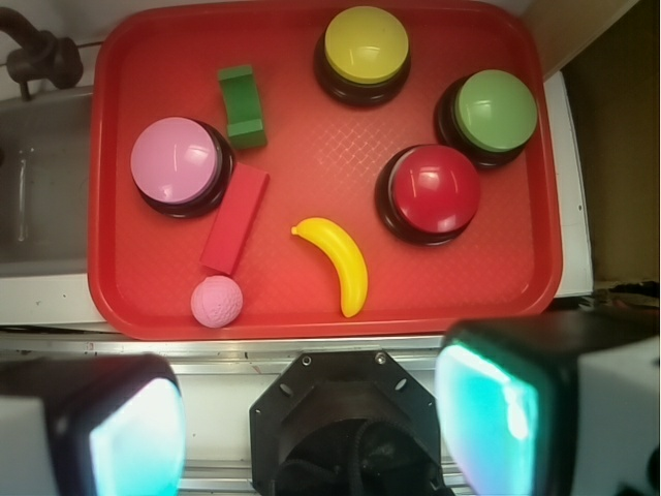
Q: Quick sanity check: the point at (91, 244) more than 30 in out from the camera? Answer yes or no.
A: No
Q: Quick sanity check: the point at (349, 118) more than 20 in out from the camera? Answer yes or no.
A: No
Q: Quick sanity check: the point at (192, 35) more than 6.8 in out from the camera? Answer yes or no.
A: Yes
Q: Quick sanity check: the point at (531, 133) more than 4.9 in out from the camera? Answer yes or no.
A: Yes
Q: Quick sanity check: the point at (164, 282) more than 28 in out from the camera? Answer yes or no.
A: No
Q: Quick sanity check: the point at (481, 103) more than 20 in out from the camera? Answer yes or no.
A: No
